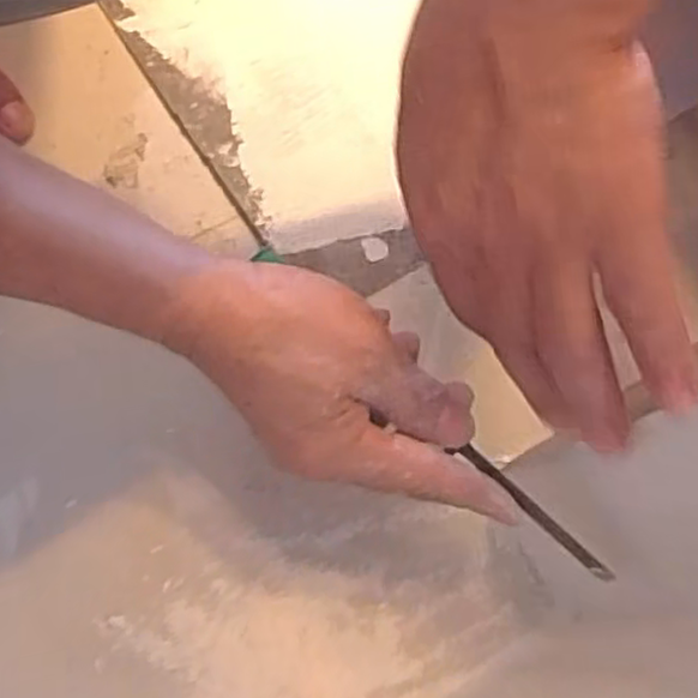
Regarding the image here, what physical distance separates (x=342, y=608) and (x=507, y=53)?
0.28m

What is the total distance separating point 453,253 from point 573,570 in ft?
0.71

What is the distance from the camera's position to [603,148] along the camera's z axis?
0.26 m

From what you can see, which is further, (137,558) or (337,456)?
(137,558)

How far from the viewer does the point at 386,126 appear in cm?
52.1

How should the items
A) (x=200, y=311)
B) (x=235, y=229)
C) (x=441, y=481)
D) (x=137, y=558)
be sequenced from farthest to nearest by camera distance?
(x=235, y=229) > (x=137, y=558) > (x=441, y=481) > (x=200, y=311)

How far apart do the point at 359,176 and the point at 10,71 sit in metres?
0.23

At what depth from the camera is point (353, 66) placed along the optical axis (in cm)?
53.2

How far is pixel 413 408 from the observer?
0.35 metres

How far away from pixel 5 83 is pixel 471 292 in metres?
0.32

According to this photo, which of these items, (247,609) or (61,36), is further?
(61,36)

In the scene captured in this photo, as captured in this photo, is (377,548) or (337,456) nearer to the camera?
(337,456)

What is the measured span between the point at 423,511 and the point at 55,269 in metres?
0.23

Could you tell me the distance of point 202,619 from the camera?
1.359 ft

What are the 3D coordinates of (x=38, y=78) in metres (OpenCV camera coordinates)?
(-0.194, -0.169, 0.481)

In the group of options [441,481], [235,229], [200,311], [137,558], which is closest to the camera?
[200,311]

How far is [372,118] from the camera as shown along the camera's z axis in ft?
1.71

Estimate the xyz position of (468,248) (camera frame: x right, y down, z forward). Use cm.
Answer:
(3.9, -3.6, 29.1)

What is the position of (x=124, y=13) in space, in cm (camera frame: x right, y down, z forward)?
(-14.7, -22.0, 50.7)

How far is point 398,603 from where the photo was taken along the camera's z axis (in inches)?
17.21

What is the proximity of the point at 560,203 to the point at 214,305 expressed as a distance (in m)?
0.14

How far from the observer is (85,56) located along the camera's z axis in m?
0.50

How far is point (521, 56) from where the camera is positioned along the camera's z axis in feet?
0.83
